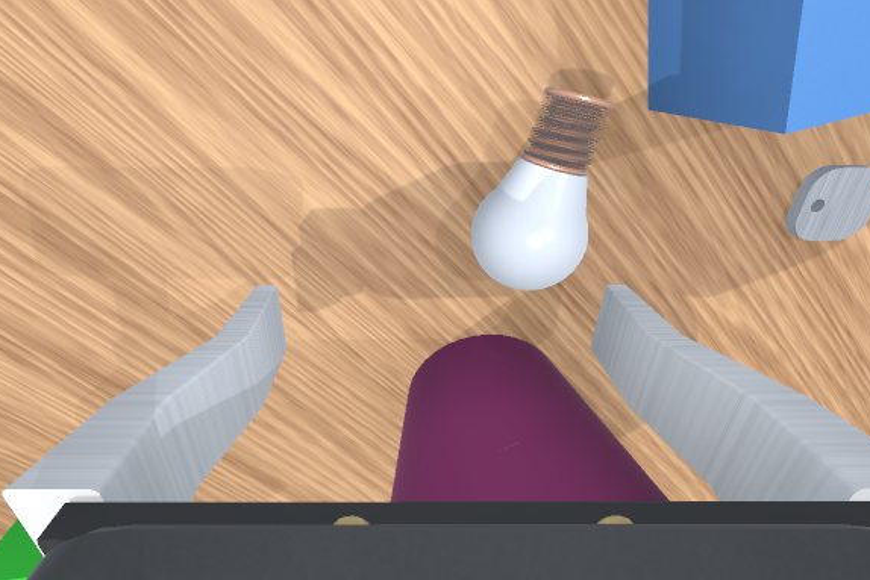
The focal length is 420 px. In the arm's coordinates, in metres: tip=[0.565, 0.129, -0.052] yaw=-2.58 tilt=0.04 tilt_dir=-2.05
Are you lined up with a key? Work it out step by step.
Key: at (837, 202)
Going straight down, the gripper lands at: (434, 288)
Gap right in the picture ≈ 0.119 m
Gap up in the picture ≈ 0.029 m
Picture right, in the arm's axes = (cos(yaw), sin(yaw)) = (cos(-2.58), sin(-2.58)) = (-0.846, -0.533)
Picture up, in the arm's axes = (-sin(yaw), cos(yaw)) = (0.533, -0.846)
Move = gap right × picture right + gap up × picture up = 0.119 × (-0.846, -0.533) + 0.029 × (0.533, -0.846) = (-0.085, -0.088) m
Target = tip + move = (0.565, 0.129) + (-0.085, -0.088) = (0.480, 0.041) m
Distance to move = √((-0.085)² + (-0.088)²) = 0.122 m
Lined up (within 0.02 m)? 0.122 ≥ 0.02, so no
